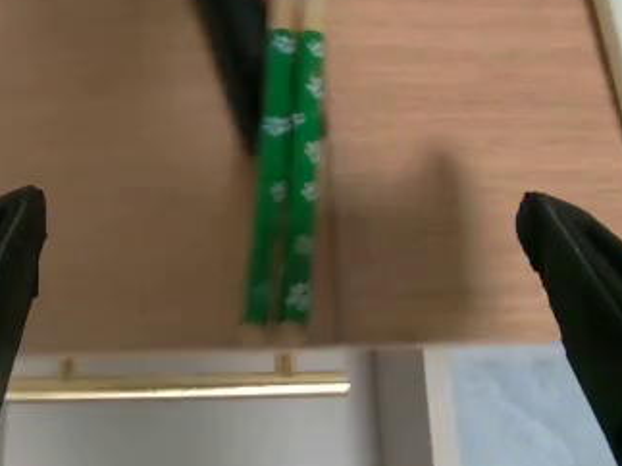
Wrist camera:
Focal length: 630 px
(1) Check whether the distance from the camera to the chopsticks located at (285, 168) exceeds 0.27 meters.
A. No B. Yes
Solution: A. No
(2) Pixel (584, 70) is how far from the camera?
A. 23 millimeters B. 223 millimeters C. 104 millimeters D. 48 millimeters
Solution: B. 223 millimeters
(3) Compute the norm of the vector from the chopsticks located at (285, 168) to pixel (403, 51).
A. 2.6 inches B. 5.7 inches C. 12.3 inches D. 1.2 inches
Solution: A. 2.6 inches
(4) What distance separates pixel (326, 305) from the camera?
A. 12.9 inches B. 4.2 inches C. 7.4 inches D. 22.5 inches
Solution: C. 7.4 inches
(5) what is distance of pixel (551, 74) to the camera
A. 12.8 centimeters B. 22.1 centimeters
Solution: B. 22.1 centimeters
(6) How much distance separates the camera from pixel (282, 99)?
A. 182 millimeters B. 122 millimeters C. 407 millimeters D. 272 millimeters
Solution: A. 182 millimeters
